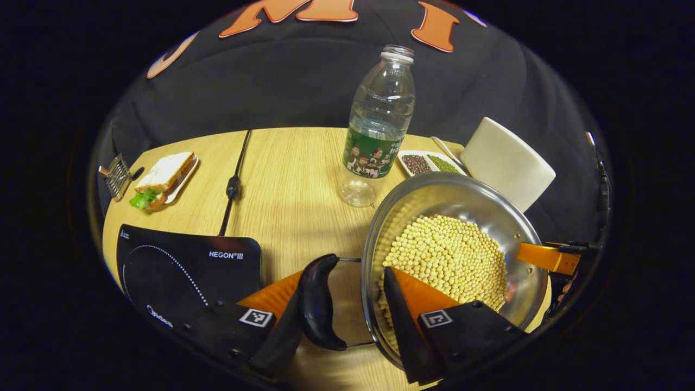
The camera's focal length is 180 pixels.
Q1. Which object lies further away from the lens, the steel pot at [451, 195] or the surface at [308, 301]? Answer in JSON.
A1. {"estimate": "steel pot at [451, 195]"}

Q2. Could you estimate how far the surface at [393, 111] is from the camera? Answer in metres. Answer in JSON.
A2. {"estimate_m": 0.14}

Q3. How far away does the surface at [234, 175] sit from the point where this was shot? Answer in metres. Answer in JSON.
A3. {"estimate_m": 0.23}

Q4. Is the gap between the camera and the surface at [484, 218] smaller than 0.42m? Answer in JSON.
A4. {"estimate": true}

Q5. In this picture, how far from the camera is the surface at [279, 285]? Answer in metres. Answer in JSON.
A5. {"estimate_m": 0.10}

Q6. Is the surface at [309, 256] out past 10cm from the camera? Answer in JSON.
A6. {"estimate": true}

